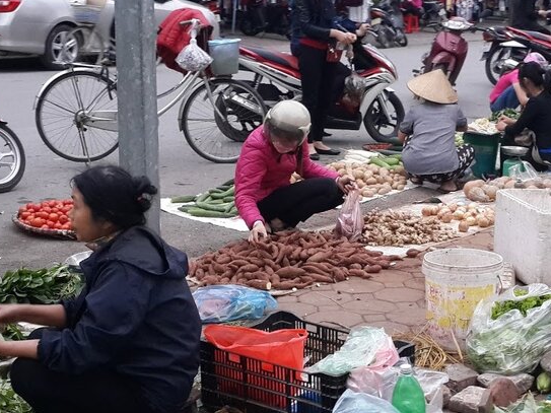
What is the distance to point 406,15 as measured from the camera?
2631cm

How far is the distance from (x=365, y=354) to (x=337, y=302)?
1.84m

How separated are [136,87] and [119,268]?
1437 millimetres

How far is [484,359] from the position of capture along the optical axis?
491cm

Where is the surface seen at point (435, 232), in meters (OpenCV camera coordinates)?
(1.12, 0.18, 7.64)

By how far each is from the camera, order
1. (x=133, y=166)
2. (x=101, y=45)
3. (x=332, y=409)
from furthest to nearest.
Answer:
1. (x=101, y=45)
2. (x=133, y=166)
3. (x=332, y=409)

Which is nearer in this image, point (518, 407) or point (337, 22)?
point (518, 407)

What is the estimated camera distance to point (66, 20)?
16.2 m

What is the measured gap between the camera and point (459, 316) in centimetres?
533

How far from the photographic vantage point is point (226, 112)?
1037cm

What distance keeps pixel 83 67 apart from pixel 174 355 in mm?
5723

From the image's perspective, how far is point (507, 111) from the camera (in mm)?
10868

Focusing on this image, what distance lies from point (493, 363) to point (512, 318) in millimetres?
232

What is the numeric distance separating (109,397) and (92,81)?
18.7 feet

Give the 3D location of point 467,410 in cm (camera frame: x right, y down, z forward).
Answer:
(79, 85, 449)

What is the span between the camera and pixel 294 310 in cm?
609

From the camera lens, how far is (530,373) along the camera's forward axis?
4897 mm

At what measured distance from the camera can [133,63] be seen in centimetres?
519

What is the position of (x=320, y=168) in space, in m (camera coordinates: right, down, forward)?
(0.29, -0.24, 7.04)

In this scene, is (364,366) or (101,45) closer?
(364,366)

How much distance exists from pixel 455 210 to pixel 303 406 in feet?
13.3

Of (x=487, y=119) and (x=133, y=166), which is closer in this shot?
(x=133, y=166)

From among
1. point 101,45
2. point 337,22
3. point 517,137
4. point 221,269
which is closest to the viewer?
point 221,269
